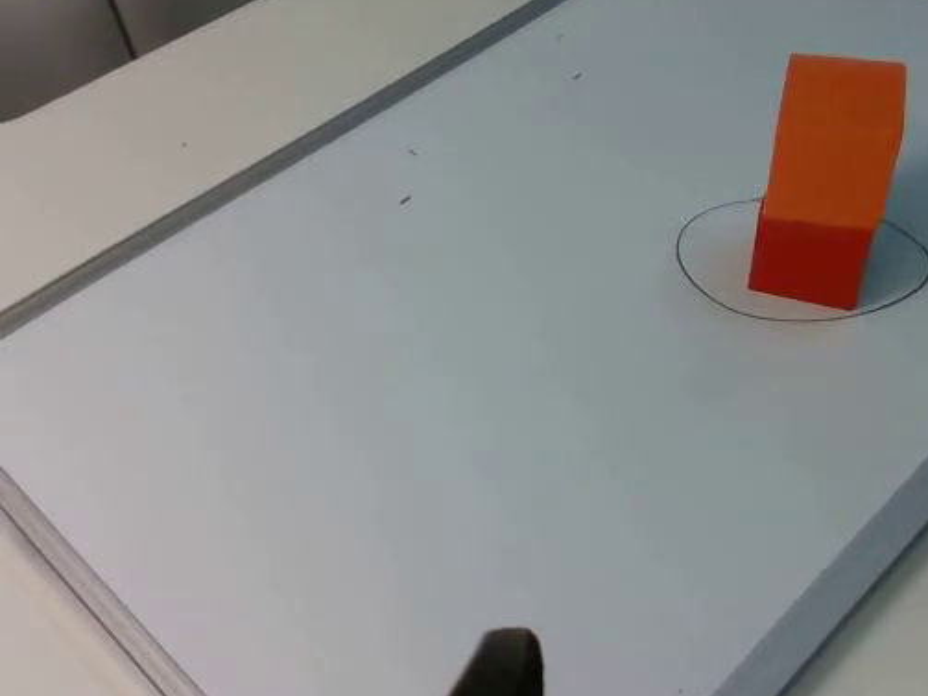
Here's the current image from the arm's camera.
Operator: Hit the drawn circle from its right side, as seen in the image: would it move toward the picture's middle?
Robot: yes
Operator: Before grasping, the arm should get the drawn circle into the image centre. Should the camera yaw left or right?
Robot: right
